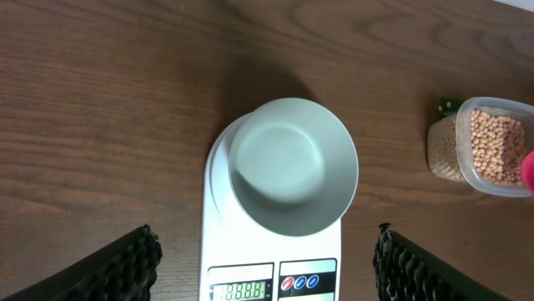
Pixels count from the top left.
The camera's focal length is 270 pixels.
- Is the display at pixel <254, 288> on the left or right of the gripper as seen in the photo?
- With respect to the fingers, the display at pixel <254, 288> is located on the left.
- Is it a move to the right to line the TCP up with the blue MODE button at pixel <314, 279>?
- yep
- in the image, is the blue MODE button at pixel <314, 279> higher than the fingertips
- Nope.
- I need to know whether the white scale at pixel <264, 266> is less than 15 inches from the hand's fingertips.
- yep
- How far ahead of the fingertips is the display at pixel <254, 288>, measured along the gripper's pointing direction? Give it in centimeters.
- Along the tool axis, the display at pixel <254, 288> sits beyond the tool tip by 11.3 centimeters.
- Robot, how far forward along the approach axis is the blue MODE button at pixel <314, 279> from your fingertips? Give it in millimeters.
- Along the gripper's pointing direction, the blue MODE button at pixel <314, 279> lies ahead of the fingertips by 130 millimeters.
